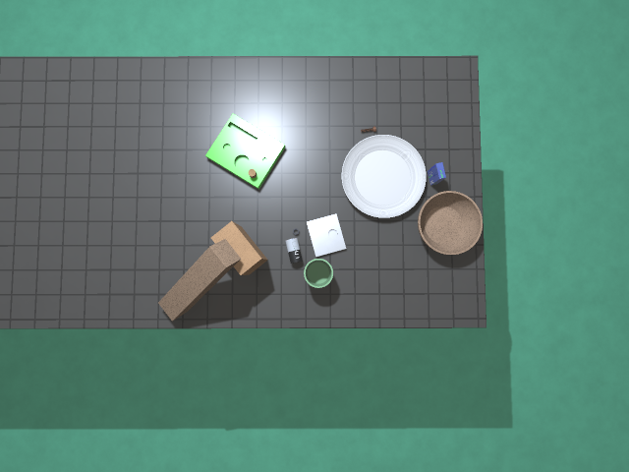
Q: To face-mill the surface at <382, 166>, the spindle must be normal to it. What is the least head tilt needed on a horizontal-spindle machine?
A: 90 deg
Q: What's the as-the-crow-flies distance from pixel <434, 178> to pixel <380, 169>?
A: 11.6 centimeters
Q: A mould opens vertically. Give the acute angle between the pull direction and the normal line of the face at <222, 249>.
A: 54 deg
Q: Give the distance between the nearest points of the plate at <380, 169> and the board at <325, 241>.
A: 4.0 centimeters
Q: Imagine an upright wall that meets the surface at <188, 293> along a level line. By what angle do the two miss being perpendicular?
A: 36 deg
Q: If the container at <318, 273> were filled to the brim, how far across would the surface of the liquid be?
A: 5.2 centimeters
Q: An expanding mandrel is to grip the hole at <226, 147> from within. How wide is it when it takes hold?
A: 1.7 centimeters
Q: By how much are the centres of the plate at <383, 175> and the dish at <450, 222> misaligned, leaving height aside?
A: 16.6 centimeters
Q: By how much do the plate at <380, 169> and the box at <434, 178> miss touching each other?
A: 0.9 centimeters
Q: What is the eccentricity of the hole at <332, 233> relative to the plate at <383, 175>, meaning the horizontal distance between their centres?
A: 16.3 centimeters
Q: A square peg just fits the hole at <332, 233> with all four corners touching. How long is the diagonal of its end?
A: 2.0 centimeters
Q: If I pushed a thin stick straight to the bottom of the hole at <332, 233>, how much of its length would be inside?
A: 0.4 centimeters
